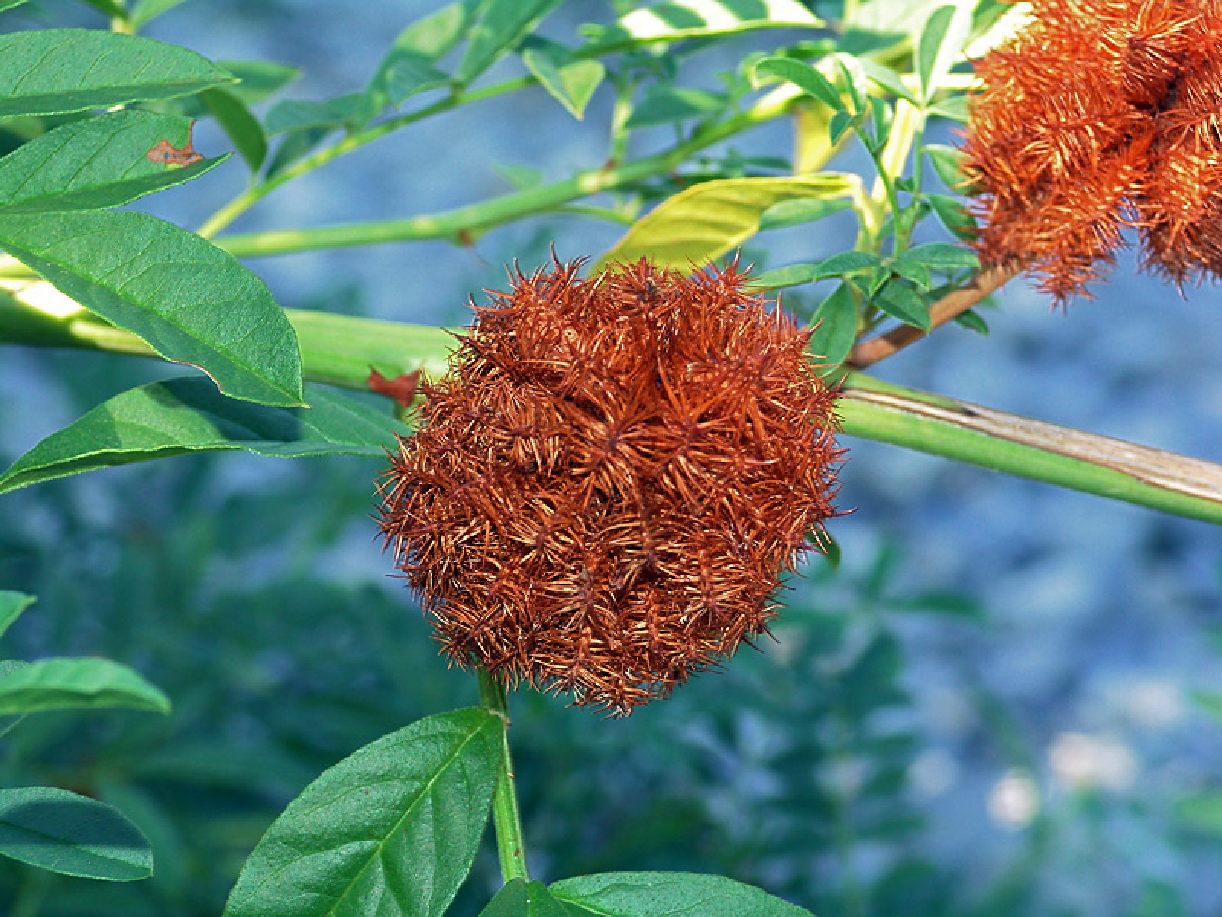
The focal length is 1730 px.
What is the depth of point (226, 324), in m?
0.12
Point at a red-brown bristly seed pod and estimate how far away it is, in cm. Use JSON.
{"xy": [614, 480], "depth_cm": 11.5}
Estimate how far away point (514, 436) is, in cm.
11.7
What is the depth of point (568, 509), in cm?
11.7
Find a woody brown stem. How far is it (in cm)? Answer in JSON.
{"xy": [935, 315], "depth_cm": 13.9}
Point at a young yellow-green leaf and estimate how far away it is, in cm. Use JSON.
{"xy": [717, 219], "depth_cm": 14.2}
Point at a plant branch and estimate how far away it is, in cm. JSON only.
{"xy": [509, 202], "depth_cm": 16.6}
